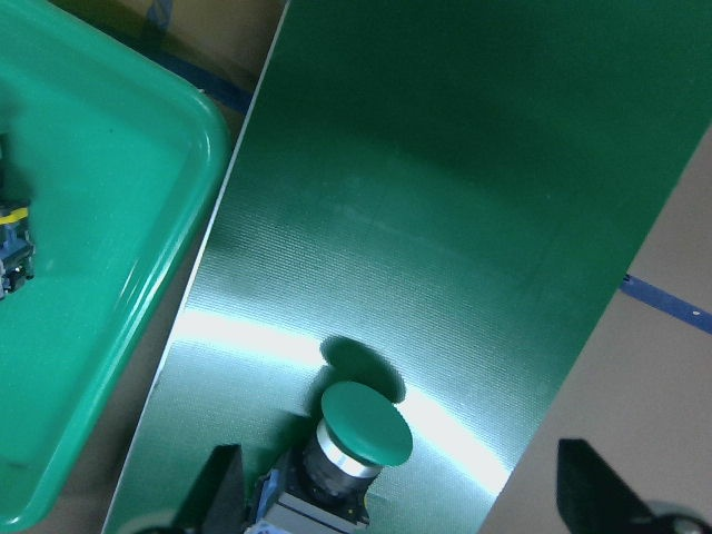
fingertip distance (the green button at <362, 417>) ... 0.032 meters
